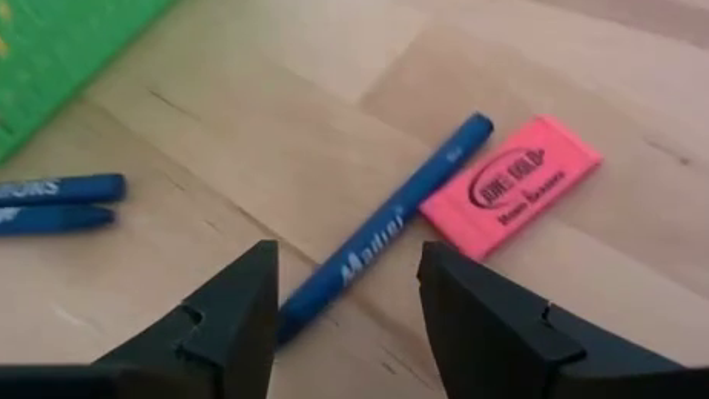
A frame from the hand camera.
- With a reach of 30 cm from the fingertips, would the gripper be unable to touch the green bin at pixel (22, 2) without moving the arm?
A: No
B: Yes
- A
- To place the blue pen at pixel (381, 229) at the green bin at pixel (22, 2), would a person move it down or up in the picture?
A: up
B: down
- A
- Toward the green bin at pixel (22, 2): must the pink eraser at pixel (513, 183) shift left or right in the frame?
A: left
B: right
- A
